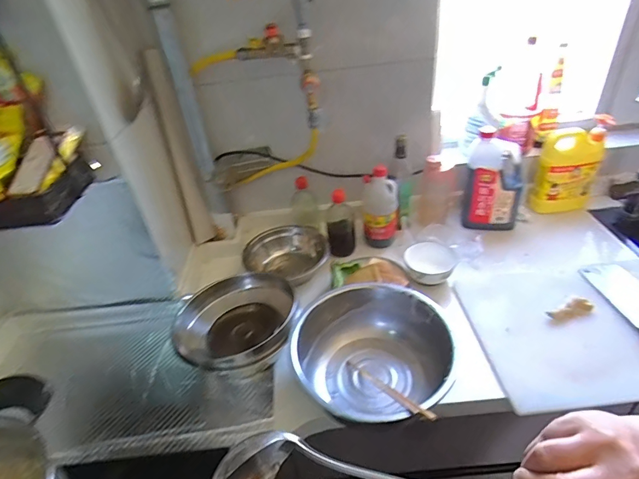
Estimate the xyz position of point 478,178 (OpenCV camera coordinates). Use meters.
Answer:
(0.438, -0.168, 1.099)

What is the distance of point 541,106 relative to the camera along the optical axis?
1.21 m

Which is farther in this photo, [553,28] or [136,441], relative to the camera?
[553,28]

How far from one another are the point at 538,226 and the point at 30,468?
50.34 inches

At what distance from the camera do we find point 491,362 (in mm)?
797

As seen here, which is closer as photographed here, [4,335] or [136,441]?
[136,441]

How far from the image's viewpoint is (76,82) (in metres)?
0.66

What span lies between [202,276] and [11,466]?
0.62 metres

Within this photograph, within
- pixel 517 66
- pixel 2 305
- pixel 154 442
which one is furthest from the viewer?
pixel 517 66

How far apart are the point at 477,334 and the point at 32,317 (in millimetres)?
1059

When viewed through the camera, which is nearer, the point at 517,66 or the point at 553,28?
the point at 553,28

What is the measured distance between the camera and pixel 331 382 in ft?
2.57

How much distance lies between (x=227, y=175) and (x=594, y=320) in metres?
0.95

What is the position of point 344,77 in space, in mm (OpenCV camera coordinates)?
(72, -455, 1123)

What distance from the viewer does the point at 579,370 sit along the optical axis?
759 millimetres

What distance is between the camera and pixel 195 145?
100.9 centimetres

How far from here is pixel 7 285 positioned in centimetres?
94.7

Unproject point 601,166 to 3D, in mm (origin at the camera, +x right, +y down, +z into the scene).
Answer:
(805, -208, 1137)

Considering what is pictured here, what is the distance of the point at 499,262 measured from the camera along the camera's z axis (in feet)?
3.44

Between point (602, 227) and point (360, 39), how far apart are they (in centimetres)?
109.7

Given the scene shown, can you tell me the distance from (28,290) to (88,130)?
19.64 inches

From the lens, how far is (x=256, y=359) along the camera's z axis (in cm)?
77.2

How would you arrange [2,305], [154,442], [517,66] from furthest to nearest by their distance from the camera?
[517,66], [2,305], [154,442]
